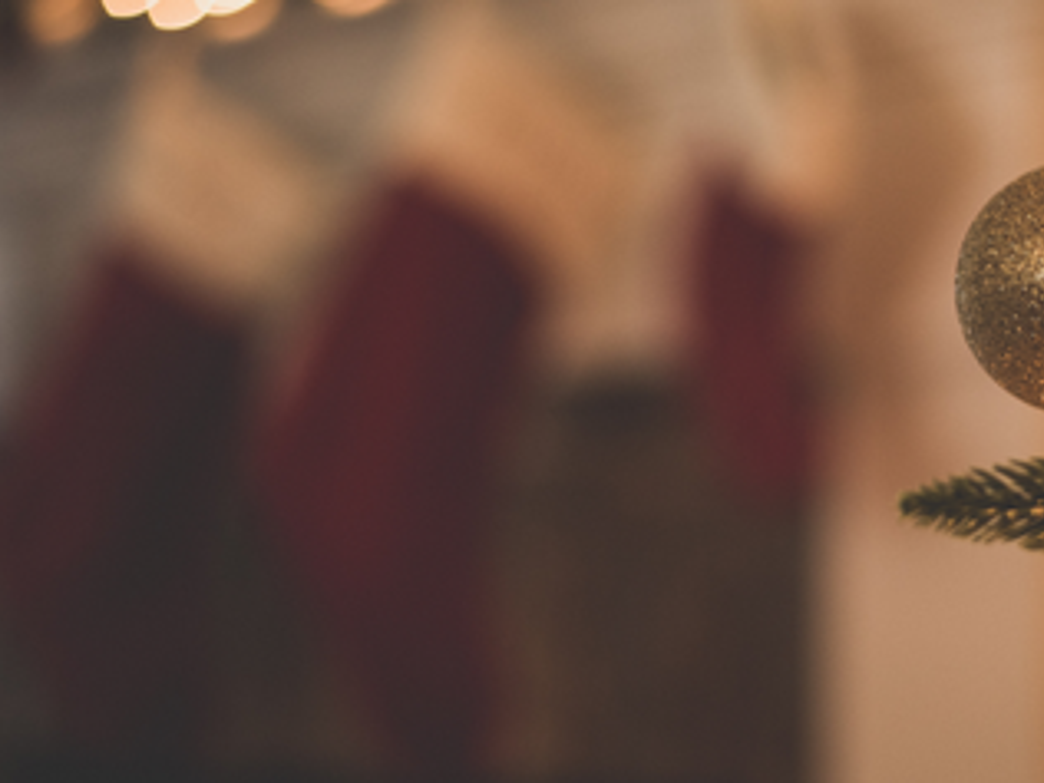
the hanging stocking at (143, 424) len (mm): 510
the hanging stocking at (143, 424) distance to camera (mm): 966
